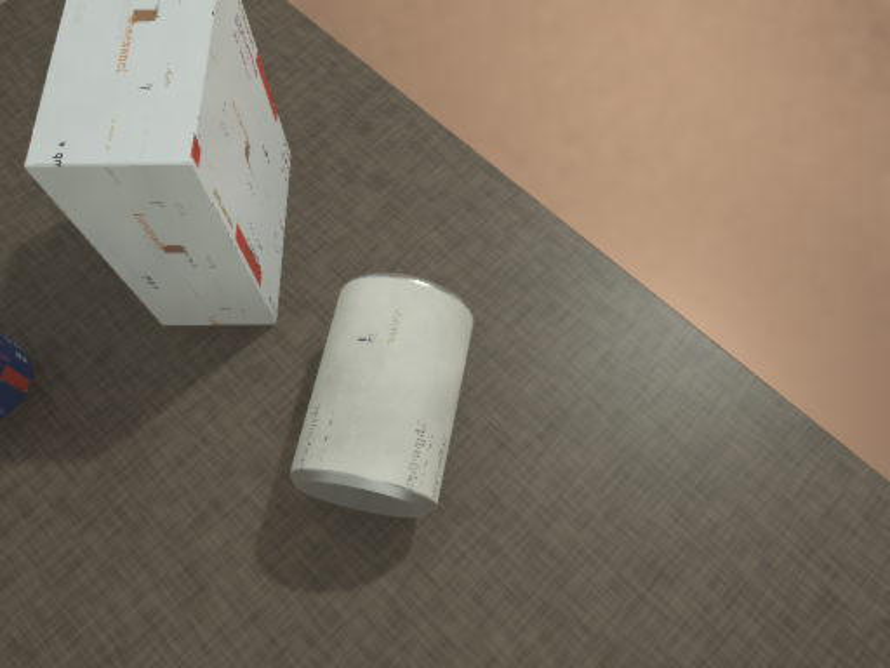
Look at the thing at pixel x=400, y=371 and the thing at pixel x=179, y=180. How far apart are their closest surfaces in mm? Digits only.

43

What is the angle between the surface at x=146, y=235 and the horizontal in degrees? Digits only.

90

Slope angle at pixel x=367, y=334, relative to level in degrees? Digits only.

17

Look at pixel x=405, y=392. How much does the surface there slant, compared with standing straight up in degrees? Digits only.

68

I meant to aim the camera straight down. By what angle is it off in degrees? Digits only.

23

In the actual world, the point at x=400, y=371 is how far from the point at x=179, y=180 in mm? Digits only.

130

